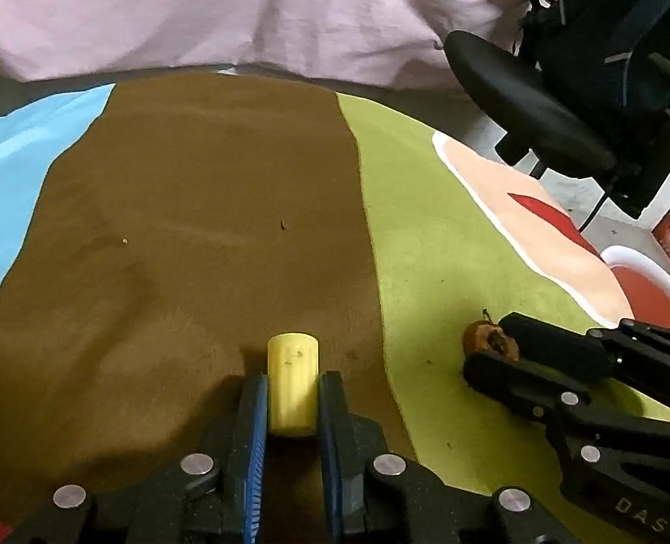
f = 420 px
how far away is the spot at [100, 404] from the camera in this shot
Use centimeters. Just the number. 9.9
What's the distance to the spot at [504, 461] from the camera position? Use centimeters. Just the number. 13.0
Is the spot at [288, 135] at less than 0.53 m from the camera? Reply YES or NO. YES
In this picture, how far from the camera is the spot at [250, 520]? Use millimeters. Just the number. 63
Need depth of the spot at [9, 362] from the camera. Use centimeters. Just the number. 9.3
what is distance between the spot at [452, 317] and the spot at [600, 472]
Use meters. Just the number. 0.092
